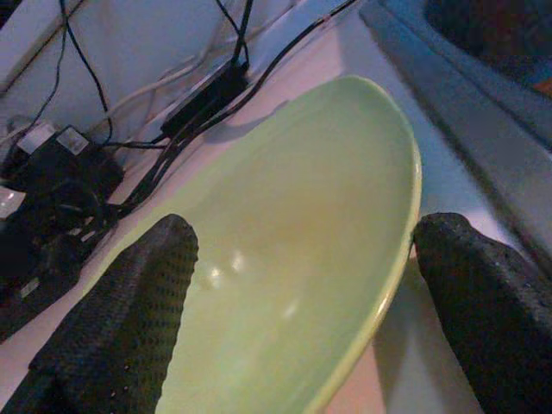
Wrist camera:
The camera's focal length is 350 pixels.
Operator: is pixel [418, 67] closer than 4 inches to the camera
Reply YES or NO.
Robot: NO
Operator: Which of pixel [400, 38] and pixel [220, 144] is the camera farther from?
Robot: Pixel [220, 144] is further.
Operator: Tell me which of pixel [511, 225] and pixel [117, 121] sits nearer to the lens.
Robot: It looks like pixel [511, 225] is nearer.
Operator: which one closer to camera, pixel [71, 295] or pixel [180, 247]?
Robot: The closer one is pixel [180, 247].
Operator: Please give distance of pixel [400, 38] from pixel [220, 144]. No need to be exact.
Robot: ~7 inches
